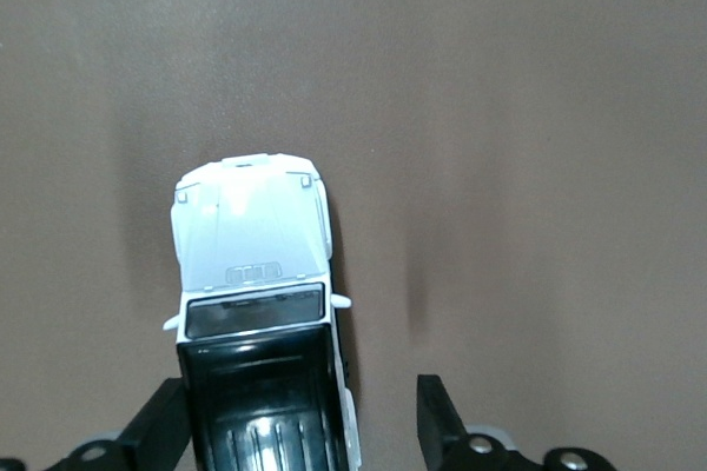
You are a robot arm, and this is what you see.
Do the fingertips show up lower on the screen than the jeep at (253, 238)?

Yes.

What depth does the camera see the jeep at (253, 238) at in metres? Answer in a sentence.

I'd say 0.14 m.

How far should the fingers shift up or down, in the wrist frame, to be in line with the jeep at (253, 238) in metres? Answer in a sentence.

Shift 0.06 m up to line up.

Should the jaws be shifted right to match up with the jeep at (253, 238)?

No

